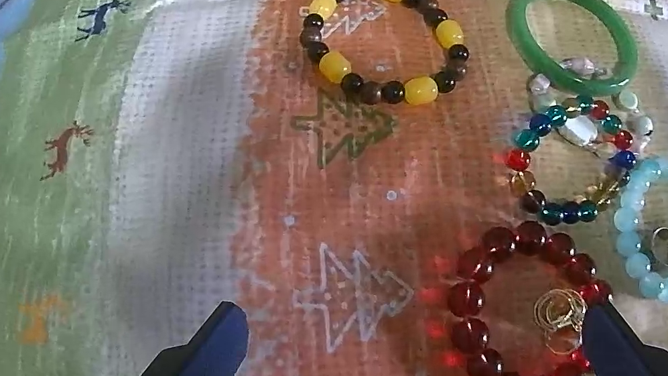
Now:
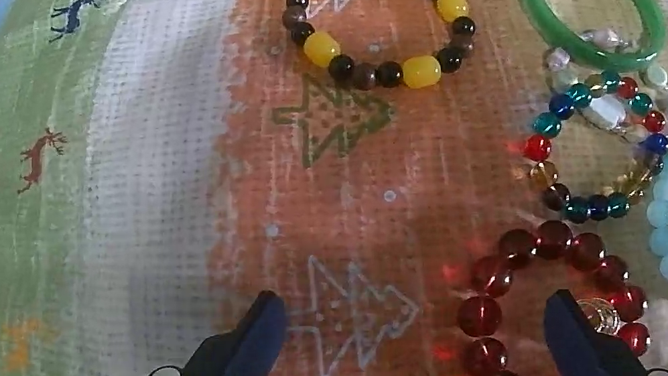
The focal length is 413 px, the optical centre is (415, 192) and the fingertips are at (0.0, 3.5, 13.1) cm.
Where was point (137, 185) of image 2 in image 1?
[165, 177]
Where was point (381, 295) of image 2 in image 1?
[382, 279]
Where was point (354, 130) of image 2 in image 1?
[361, 138]
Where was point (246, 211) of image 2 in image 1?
[267, 203]
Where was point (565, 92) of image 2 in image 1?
[543, 112]
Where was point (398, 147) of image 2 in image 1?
[399, 154]
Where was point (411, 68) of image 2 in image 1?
[412, 88]
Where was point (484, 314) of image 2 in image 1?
[469, 297]
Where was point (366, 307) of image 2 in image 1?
[368, 289]
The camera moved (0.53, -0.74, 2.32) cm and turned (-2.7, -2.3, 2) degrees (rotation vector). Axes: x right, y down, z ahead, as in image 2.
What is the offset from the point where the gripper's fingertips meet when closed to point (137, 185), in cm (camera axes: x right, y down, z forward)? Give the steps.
Match in image 1: (165, 177)
Lens distortion: too large to triangulate
Depth by eye ≈ 12.7 cm
Right of the camera ≈ -10.2 cm
Down from the camera ≈ -0.3 cm
From the fingertips = (right, down, depth) - fingertips = (-10.2, -0.3, 12.7) - (0.0, 3.5, 13.1) = (-10.2, -3.8, -0.4) cm
Is that point where the fingertips would close? no
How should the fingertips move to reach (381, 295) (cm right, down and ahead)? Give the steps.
Match in image 1: (382, 279)
Lens distortion: small
Without the rotation = (382, 279) rotated by (2.7, 2.3, -2) degrees = (402, 259)
Disparity in y = 259 - 295 = -36 px
Pixels from centre = 259 - 192 = 67 px
Depth = (focal length · move down - pixels from centre · move ahead) / disparity = (413 · (-0.74) - 67 · 2.32) / (-36) = (-305.62 - 155.44) / (-36) = -461.06 / (-36) = 12.8 cm
Right of the camera = (x - centre x) · depth / focal length = (381 - 415) · 12.8 / 413 = -1.1 cm
Down from the camera = (y - centre y) · depth / focal length = (295 - 192) · 12.8 / 413 = 3.2 cm
From the fingertips = (right, down, depth) - fingertips = (-1.1, 3.2, 12.8) - (0.0, 3.5, 13.1) = (-1.1, -0.3, -0.3) cm
Is that point where the fingertips would close? yes
